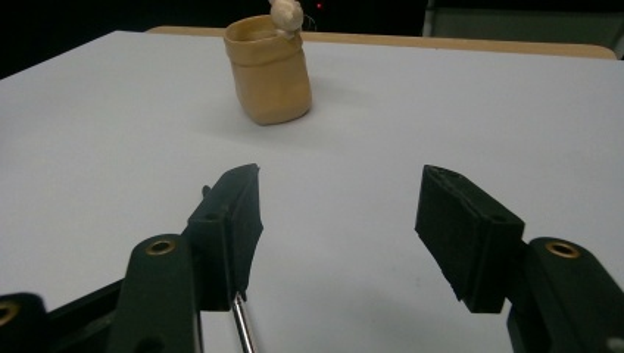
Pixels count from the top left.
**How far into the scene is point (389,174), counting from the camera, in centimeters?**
23.7 cm

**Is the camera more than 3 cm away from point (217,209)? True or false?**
true

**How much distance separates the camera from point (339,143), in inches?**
10.7 in

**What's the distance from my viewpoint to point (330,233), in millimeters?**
203 mm

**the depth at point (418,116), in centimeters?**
29.0 cm

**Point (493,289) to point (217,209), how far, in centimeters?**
6.8 cm

